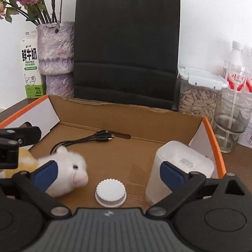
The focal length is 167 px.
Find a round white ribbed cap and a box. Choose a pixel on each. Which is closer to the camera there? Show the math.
Round white ribbed cap: at (111, 192), depth ≈ 20.0 cm
Box: at (131, 116), depth ≈ 31.1 cm
Comparison: 20.0 < 31.1
Closer: round white ribbed cap
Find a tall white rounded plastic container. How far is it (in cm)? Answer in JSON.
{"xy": [154, 181], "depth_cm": 17.9}
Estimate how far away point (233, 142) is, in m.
0.269
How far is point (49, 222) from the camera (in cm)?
4.8
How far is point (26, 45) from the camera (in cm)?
44.6
